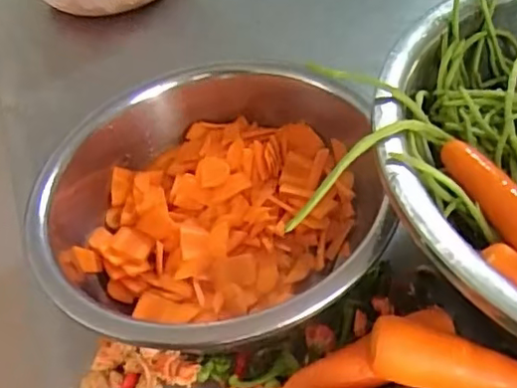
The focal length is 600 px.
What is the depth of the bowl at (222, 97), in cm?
66.0
